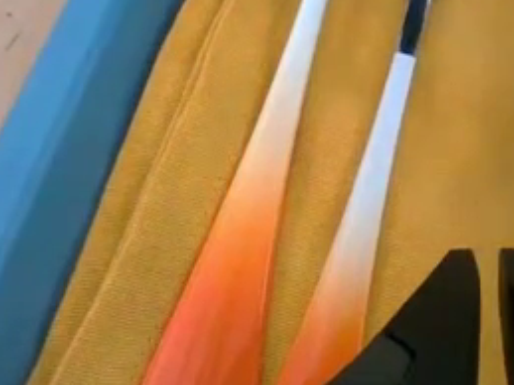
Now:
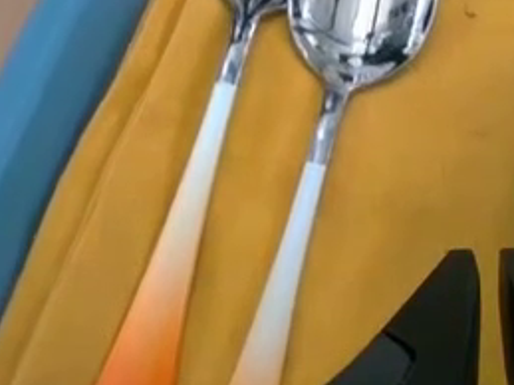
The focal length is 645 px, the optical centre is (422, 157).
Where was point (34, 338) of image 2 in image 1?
[138, 208]
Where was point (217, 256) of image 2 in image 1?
[314, 142]
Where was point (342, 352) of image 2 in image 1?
[437, 245]
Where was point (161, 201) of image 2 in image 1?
[259, 83]
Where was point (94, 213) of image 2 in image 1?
[193, 90]
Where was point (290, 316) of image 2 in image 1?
[387, 206]
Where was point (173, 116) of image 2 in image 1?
out of view
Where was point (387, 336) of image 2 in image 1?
on the gripper
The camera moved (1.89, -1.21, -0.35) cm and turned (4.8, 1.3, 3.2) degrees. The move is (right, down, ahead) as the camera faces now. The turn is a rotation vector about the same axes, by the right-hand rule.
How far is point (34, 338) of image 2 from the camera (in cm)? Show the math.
In image 1: (138, 208)
Lens distortion: small
Without the rotation = (138, 208) rotated by (-4.8, -1.3, -3.2) degrees = (122, 280)
Shift in x = 122 - 34 = 88 px
Pixels from centre = 122 - 422 = -300 px
Depth = (focal length * move right - pixels from centre * move ahead) / shift = (645 * 1.89 - (-300) * (-0.35)) / 88 = (1219.05 - 105) / 88 = 1114.05 / 88 = 12.7 cm
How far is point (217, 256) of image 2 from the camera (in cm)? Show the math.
In image 1: (314, 142)
Lens distortion: small
Without the rotation = (314, 142) rotated by (-4.8, -1.3, -3.2) degrees = (300, 203)
Shift in x = 300 - 217 = 83 px
Pixels from centre = 300 - 422 = -122 px
Depth = (focal length * move right - pixels from centre * move ahead) / shift = (645 * 1.89 - (-122) * (-0.35)) / 83 = (1219.05 - 42.7) / 83 = 1176.35 / 83 = 14.2 cm
